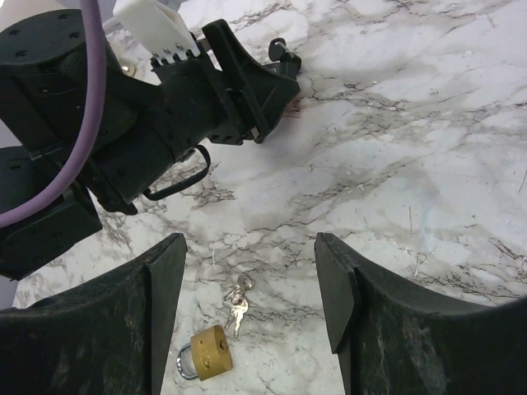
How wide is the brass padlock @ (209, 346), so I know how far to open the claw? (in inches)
It measures about 1.8 inches.

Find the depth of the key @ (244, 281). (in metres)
It's roughly 0.356 metres from the lens.

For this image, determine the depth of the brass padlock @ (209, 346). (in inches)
About 13.6 inches from the camera.

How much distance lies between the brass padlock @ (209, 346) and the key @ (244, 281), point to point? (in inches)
~3.0 inches

